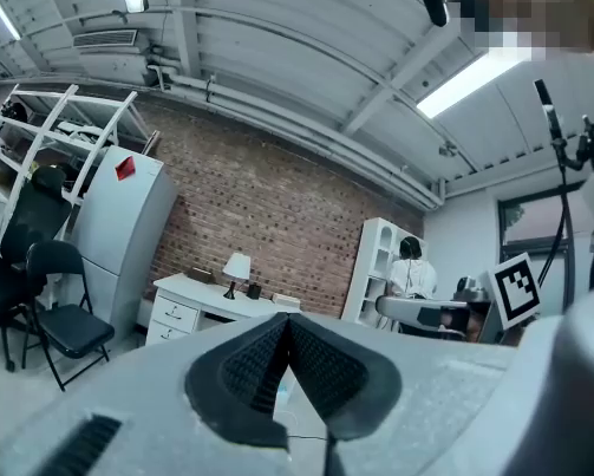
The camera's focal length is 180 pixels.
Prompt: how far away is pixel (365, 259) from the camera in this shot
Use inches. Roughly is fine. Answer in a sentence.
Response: The camera sees pixel (365, 259) at a depth of 80 in.

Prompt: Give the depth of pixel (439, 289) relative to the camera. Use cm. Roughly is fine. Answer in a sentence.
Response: The range from the camera to pixel (439, 289) is 227 cm.

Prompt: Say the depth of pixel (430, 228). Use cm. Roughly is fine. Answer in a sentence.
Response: Pixel (430, 228) lies at roughly 274 cm from the camera.

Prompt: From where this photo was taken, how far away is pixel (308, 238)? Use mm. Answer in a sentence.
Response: The distance from the camera to pixel (308, 238) is 2035 mm.

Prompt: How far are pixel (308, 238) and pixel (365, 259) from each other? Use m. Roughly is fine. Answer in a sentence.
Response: Going straight from pixel (308, 238) to pixel (365, 259) covers 0.71 m.

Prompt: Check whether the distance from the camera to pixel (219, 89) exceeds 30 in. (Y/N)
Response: Y

